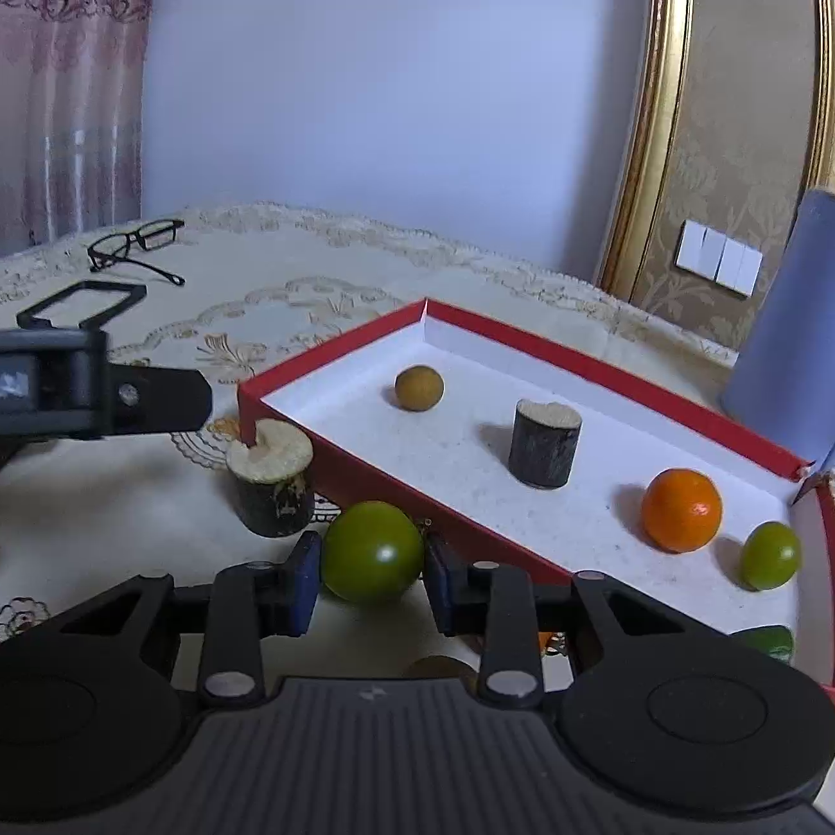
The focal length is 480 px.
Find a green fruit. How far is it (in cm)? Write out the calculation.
Location: (372, 551)
Edge pixels: (369, 605), (378, 501)
Size in the image = √((378 − 369)² + (605 − 501)²) = 104 px
Actual size ≈ 3.0 cm
Distance from the camera = focal length × actual size / size in the image = 480 × 3.0 / 104 = 13.8 cm
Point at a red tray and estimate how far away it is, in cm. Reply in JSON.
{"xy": [352, 479], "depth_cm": 18.8}
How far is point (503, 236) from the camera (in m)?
0.894
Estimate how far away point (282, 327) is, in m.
0.350
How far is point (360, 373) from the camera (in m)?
0.297
